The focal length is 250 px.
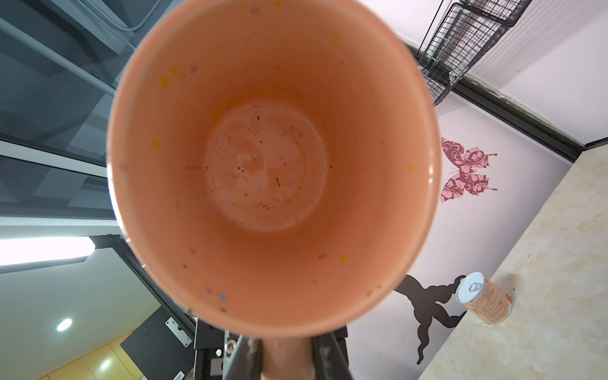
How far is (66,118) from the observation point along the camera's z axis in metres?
1.822

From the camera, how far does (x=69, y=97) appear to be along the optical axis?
183.6cm

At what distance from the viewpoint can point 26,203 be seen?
5.920 feet

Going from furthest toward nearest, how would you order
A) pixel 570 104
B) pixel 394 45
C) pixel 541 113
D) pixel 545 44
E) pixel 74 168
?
1. pixel 74 168
2. pixel 541 113
3. pixel 570 104
4. pixel 545 44
5. pixel 394 45

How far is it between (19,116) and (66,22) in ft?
2.650

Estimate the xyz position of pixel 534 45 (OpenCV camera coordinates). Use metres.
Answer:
(0.495, -0.293, 0.567)

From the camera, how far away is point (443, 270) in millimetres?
710

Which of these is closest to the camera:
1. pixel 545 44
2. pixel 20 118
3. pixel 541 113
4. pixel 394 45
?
pixel 394 45

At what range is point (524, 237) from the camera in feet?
2.041

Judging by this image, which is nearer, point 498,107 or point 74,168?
point 498,107

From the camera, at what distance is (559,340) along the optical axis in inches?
16.04

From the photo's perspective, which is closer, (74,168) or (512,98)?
(512,98)

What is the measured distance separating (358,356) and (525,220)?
1.845ft

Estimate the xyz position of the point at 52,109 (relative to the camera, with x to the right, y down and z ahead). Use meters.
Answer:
(-2.026, -0.605, 1.843)

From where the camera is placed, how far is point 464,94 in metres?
0.737

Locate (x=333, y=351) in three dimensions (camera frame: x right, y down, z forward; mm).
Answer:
(8, 43, 72)

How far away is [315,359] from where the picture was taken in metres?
0.071

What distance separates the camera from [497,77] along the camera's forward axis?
68.2 centimetres

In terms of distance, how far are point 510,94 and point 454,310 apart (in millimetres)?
561

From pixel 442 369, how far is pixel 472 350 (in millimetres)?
85

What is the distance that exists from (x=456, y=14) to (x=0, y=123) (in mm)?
2974

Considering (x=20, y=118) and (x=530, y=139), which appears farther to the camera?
(x=20, y=118)

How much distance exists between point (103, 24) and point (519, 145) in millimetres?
2451
